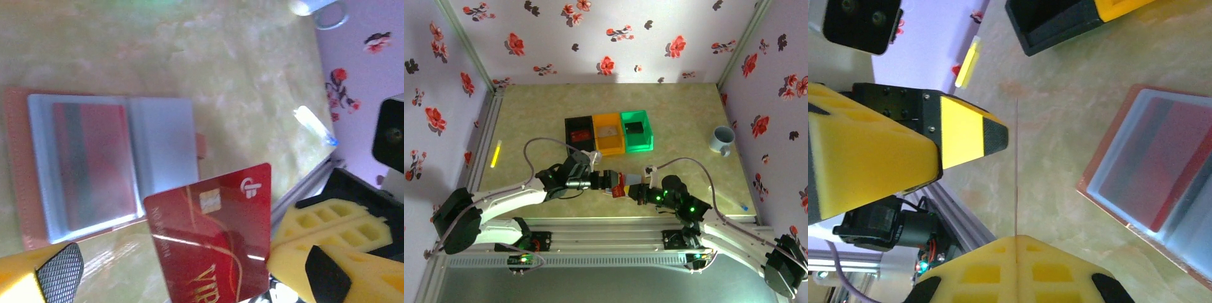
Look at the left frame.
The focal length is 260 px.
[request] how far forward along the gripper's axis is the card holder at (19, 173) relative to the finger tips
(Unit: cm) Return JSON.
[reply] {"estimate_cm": 6.4}
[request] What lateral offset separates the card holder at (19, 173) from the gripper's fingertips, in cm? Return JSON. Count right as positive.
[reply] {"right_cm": -10.8}
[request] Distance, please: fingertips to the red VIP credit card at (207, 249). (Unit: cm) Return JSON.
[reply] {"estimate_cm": 2.5}
